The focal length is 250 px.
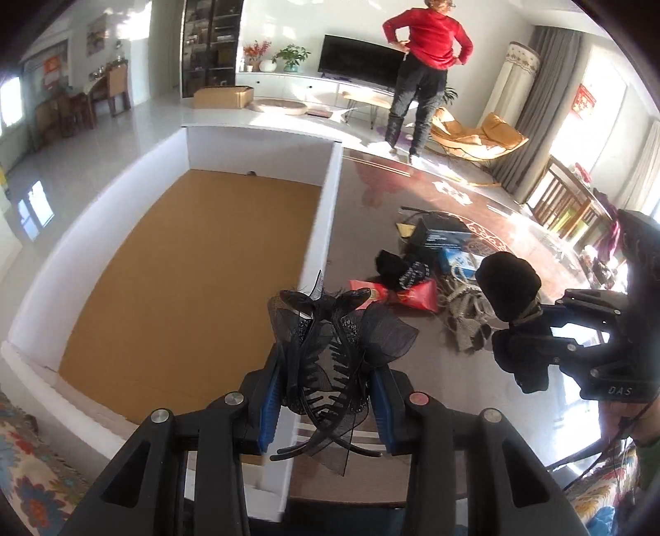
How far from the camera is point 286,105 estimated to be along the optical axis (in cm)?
212.0

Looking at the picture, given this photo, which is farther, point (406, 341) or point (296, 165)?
point (296, 165)

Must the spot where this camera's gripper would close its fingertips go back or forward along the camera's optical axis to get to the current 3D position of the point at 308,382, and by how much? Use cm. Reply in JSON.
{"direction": "back", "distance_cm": 3.4}

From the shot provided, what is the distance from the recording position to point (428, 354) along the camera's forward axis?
28.5 centimetres

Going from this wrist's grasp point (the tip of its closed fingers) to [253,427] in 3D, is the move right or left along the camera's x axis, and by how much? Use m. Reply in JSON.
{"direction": "left", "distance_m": 0.020}

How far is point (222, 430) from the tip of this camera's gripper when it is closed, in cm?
7.7

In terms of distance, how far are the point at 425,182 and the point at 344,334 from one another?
1.911ft

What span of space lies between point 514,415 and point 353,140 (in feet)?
7.020

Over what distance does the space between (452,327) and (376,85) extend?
285.9 centimetres

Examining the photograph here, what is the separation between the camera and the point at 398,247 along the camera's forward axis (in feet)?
1.267

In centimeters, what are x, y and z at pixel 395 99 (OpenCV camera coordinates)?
(52.4, -137.5, 144.9)

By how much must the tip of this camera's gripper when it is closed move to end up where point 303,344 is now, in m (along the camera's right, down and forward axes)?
(-0.008, -0.011, -0.029)

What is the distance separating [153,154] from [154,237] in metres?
0.134

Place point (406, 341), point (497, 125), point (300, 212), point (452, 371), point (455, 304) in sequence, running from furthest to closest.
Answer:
point (497, 125) > point (300, 212) > point (455, 304) > point (452, 371) > point (406, 341)

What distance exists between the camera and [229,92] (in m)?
1.896

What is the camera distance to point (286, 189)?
422 millimetres

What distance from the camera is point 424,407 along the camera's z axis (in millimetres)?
69

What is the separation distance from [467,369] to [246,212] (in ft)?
1.273

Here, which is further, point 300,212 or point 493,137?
point 493,137

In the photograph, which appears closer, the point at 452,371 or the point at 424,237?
the point at 452,371

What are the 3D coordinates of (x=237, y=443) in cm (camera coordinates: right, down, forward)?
(-2.5, 4.6, 6.0)

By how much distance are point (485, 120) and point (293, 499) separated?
295.1cm

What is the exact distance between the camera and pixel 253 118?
1935mm

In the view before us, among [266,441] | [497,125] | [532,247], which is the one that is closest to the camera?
[266,441]

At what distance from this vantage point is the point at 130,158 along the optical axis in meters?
1.398

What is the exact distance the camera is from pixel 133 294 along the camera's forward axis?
254 mm

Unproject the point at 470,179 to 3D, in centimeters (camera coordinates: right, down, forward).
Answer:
(132.0, -95.3, 187.5)
